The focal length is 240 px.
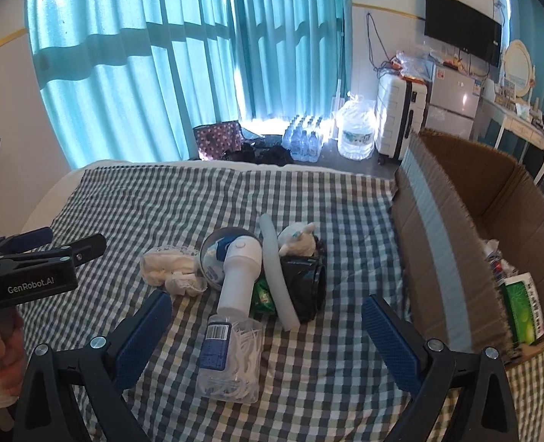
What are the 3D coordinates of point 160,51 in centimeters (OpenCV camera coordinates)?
(-56.7, -88.0, 87.7)

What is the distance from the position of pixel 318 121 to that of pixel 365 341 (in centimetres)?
166.3

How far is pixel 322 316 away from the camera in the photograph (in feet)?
0.837

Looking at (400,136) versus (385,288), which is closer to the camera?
(385,288)

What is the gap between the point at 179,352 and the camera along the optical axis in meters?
0.235

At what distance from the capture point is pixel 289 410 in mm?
184

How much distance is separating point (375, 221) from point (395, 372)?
300 mm

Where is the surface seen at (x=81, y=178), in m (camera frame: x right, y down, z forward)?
(-0.533, -0.123, 0.494)

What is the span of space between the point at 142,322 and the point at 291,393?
20.0cm

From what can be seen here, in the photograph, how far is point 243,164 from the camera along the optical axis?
1.543 feet

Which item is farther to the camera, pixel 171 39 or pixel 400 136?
pixel 400 136

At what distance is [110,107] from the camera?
28.19 inches

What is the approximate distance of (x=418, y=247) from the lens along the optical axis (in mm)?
224

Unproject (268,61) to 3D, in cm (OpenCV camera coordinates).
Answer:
(-2.2, -133.1, 164.2)

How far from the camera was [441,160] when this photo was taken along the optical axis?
25.5cm

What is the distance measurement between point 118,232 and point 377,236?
17.49 inches

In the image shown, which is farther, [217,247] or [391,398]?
[217,247]

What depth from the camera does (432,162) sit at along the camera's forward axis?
0.196 metres

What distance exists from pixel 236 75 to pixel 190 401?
2.095m

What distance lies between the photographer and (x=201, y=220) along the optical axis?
36.7 cm

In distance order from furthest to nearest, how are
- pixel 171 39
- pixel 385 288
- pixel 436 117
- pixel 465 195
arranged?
pixel 436 117 > pixel 171 39 > pixel 465 195 > pixel 385 288

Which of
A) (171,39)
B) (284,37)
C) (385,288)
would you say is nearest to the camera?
(385,288)

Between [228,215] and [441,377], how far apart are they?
36.2 cm
